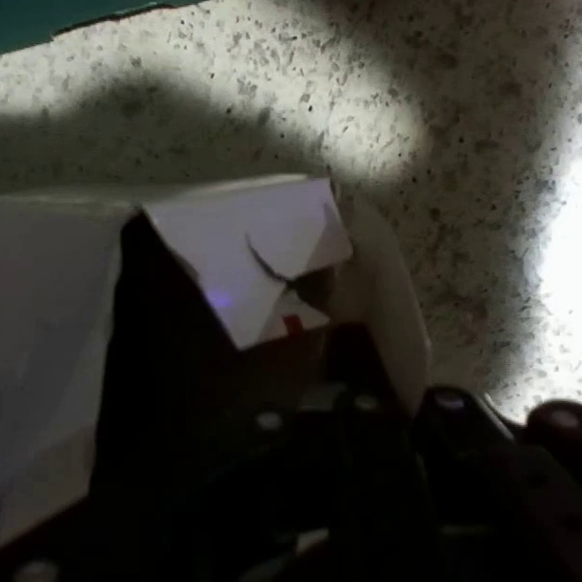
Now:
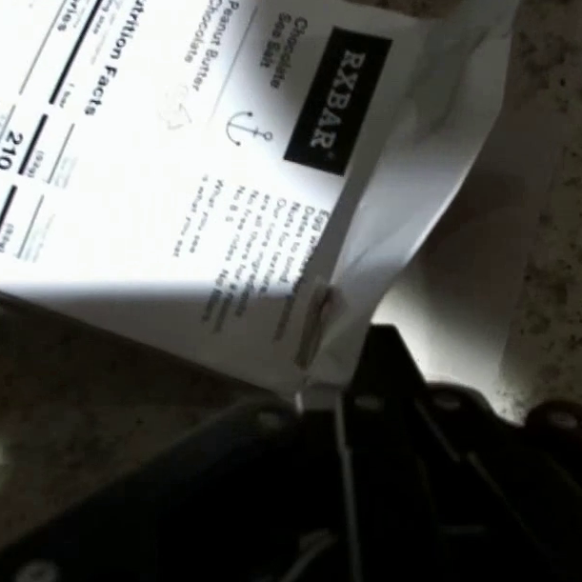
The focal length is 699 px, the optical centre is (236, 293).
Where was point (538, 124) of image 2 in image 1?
[446, 179]
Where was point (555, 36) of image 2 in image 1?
[449, 99]
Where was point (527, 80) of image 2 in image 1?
[432, 142]
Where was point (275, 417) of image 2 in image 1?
on the gripper
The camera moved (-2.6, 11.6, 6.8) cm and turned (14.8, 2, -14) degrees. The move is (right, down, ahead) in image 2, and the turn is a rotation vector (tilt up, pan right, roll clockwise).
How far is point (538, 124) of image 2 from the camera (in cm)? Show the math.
Same point in image 1: (446, 179)
Lens distortion: small
Without the rotation = (446, 179) rotated by (-14.8, -2, 14) degrees = (419, 410)
Parallax in y = 410 - 124 = 286 px
Pixels from centre = 410 - 293 = 117 px
Depth = (focal length * move down - pixels from centre * move ahead) / parallax = (699 * 11.6 - 117 * 6.8) / 286 = (8108.4 - 795.6) / 286 = 7312.8 / 286 = 25.6 cm
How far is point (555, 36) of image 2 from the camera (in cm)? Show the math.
Same point in image 1: (449, 99)
Lens distortion: small
Without the rotation = (449, 99) rotated by (-14.8, -2, 14) degrees = (435, 335)
Parallax in y = 335 - 36 = 299 px
Pixels from centre = 335 - 293 = 42 px
Depth = (focal length * move down - pixels from centre * move ahead) / parallax = (699 * 11.6 - 42 * 6.8) / 299 = (8108.4 - 285.6) / 299 = 7822.8 / 299 = 26.2 cm
